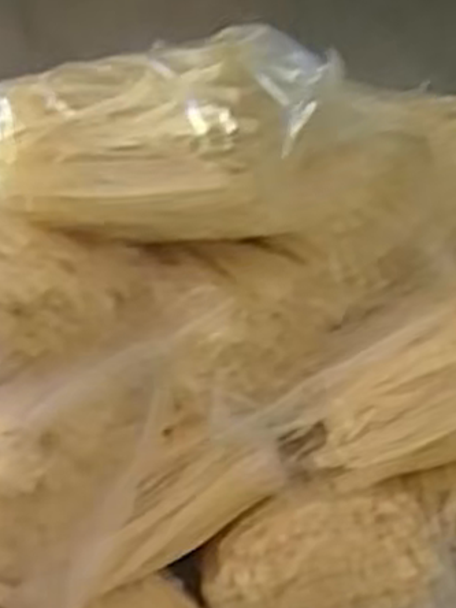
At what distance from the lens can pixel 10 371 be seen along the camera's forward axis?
121.9cm

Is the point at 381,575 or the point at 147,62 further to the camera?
the point at 381,575

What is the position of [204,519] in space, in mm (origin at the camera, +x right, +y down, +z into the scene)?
(-32, 299, 1376)

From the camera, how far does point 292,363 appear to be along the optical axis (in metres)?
1.424

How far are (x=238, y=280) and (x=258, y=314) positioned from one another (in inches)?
2.46

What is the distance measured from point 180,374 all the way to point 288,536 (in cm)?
27.7

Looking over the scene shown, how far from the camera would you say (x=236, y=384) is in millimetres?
1361

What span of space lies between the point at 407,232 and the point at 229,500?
0.452m

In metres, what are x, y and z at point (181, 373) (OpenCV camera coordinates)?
(-0.061, 0.092, 1.322)

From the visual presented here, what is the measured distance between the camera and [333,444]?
1.376 m

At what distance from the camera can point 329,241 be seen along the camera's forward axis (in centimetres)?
139.4

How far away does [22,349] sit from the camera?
1274 mm

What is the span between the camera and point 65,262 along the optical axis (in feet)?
4.145

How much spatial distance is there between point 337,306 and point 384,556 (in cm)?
36.3

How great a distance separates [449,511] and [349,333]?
302 mm

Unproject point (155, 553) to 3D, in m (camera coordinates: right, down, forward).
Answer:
(-0.098, 0.337, 1.342)

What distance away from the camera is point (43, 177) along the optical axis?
4.162 feet

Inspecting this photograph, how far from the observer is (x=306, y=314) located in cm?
142.9

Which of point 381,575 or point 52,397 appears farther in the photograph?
point 381,575

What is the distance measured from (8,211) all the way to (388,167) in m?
0.491
